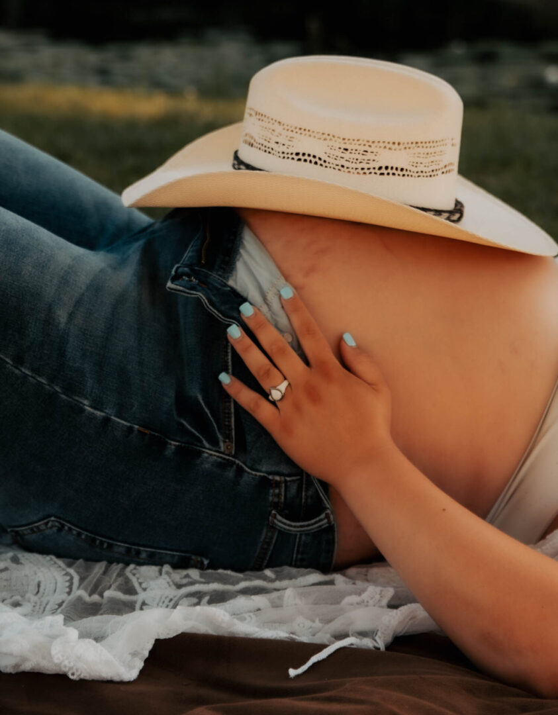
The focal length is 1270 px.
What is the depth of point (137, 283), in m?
1.089
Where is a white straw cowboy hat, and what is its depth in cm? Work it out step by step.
Position in the image: (343, 155)
Endpoints: (132, 184), (554, 241)
Size in the image = sqrt((554 - 132)^2 + (241 - 184)^2) = 426 px
True size ≈ 37.1 cm
Depth = focal length * true size / size in the image = 1270 * 37.1 / 426 = 110.6 cm
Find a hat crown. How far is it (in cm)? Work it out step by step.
Position in the image: (356, 126)
Endpoints: (246, 102), (459, 149)
Size in the image = sqrt((459 - 246)^2 + (149 - 102)^2) = 218 px
True size ≈ 19.0 cm
Depth = focal length * true size / size in the image = 1270 * 19.0 / 218 = 110.7 cm
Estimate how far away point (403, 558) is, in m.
1.015
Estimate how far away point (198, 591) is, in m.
1.095
